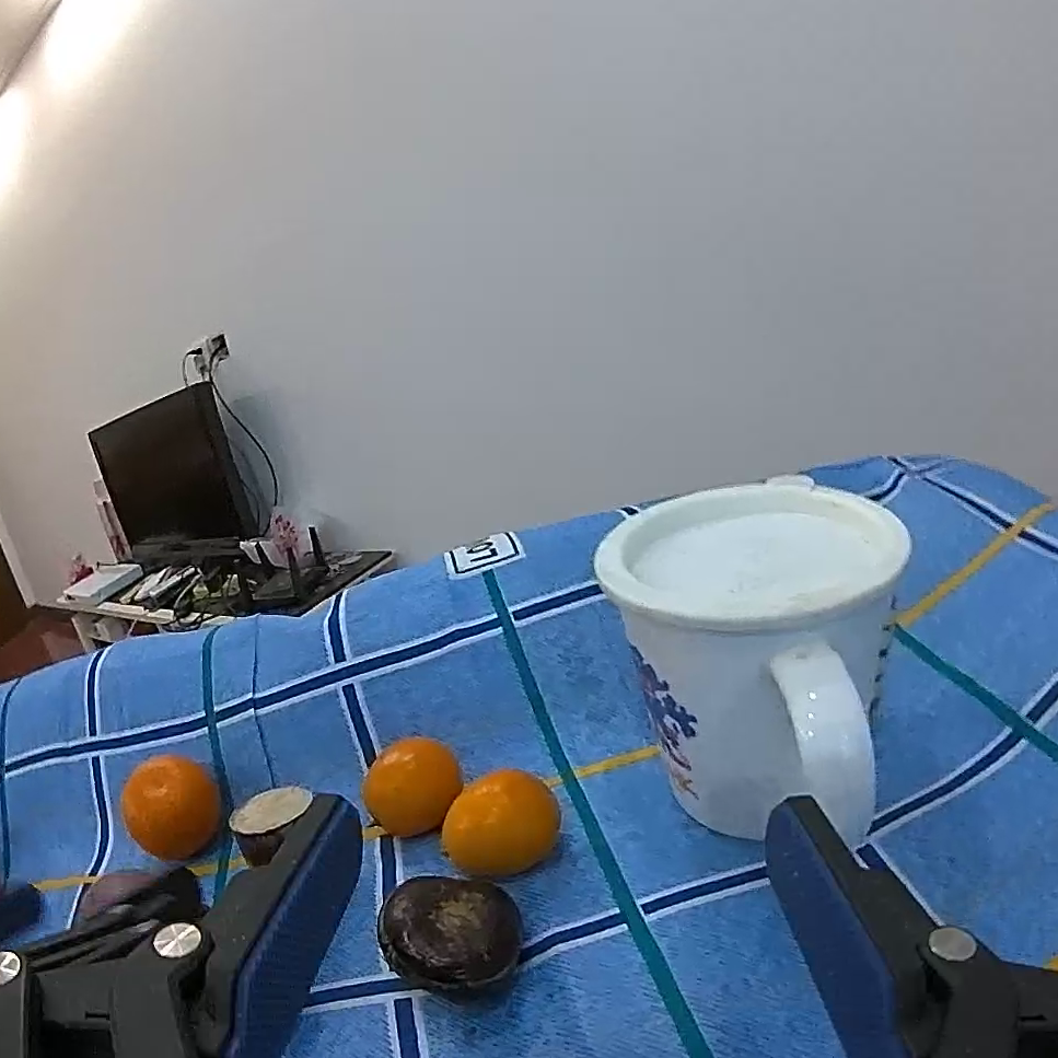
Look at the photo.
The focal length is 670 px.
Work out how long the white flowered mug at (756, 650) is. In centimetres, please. 12.7 cm
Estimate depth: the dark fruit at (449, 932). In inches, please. 7.0 in
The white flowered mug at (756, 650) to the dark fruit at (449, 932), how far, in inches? 4.6 in
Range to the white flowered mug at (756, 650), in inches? 6.8 in
